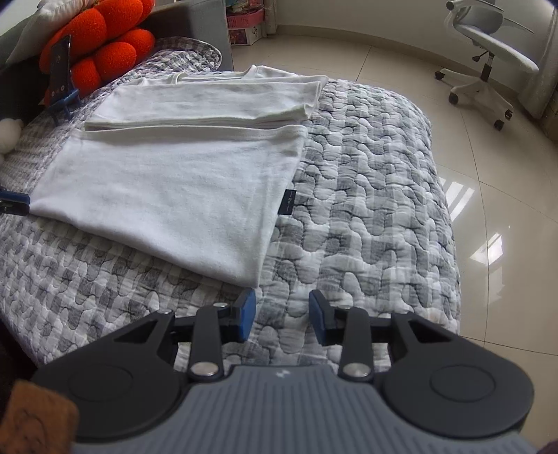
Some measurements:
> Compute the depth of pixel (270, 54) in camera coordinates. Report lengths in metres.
1.392 m.
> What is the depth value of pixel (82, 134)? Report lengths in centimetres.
28.8 cm.
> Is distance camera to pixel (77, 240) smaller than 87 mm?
No.
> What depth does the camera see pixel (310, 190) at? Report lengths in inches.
8.5 in.
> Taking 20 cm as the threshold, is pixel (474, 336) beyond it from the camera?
Yes.
